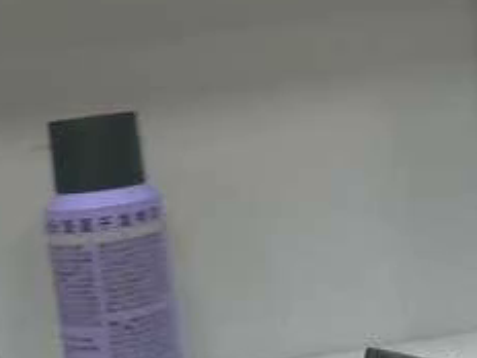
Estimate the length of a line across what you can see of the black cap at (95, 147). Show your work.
Physical span ≈ 2.5 cm
Edge pixels: (91, 116), (101, 189)
Span in the image = √((101 - 91)² + (189 - 116)²) = 74 px
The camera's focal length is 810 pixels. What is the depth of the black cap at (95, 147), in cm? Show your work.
Distance = focal length · physical span / span in the image = 810 · 2.5 / 74 = 27.4 cm
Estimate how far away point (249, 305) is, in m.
0.343
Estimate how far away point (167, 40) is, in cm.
33.3
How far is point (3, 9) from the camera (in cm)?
32.9
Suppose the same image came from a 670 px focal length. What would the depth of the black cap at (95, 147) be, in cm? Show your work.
Distance = focal length · physical span / span in the image = 670 · 2.5 / 74 = 22.6 cm
